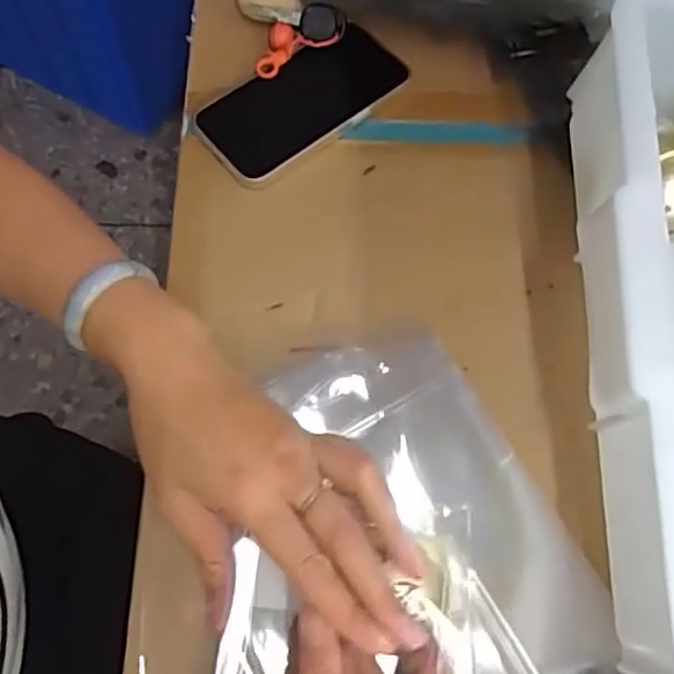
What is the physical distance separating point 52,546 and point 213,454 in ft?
1.176

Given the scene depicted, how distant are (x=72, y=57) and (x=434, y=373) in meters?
1.078

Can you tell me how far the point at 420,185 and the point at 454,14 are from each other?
0.119m

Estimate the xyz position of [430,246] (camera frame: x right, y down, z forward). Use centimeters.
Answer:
(6.0, -6.1, 45.4)

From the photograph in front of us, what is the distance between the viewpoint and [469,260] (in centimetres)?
44.9

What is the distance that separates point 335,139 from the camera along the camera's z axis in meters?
0.466

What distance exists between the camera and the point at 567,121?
44.9 cm

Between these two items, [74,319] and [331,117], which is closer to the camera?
[74,319]

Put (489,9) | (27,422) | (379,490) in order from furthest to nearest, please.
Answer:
(27,422) > (489,9) > (379,490)

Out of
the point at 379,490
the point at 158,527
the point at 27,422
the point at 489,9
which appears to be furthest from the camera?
the point at 27,422

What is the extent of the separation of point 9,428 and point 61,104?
97.2 cm

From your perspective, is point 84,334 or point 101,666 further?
point 101,666

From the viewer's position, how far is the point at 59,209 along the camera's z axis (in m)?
0.388

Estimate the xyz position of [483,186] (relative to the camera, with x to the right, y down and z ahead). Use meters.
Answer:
(0.095, -0.101, 0.455)

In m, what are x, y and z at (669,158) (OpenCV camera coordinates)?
(0.184, -0.101, 0.388)

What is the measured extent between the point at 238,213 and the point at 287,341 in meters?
0.091

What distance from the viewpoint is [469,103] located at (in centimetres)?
48.3

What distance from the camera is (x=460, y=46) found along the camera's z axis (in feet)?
1.580

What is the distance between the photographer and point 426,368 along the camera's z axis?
40.3 centimetres

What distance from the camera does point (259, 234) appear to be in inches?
17.34

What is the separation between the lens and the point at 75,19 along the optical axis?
1.070 meters

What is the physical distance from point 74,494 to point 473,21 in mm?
489
